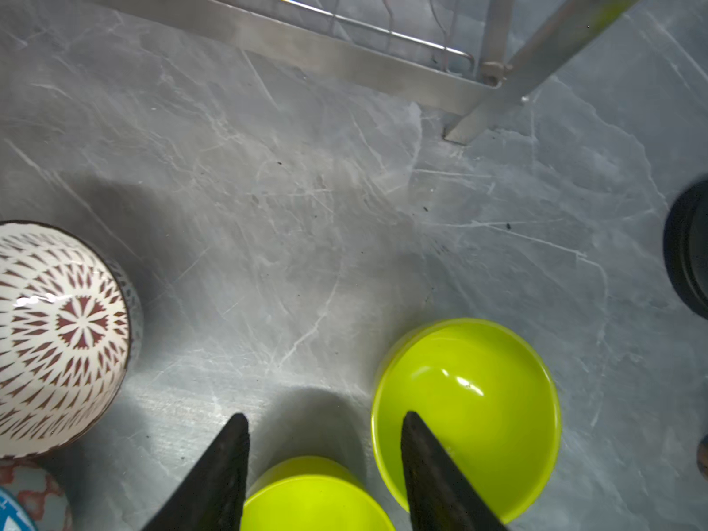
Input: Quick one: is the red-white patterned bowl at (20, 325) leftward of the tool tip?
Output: yes
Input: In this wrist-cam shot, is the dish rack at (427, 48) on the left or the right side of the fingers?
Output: right
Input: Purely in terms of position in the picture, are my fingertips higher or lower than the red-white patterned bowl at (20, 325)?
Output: lower
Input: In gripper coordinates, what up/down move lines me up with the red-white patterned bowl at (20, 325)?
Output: down 3.5 cm
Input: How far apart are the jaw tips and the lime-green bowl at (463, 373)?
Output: roughly 16.4 cm
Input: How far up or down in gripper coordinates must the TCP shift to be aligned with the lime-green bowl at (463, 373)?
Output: down 8.1 cm
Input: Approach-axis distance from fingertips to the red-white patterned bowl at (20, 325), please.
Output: roughly 9.2 cm
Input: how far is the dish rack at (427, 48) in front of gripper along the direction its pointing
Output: roughly 22.6 cm
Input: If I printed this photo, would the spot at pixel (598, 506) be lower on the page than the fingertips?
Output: yes
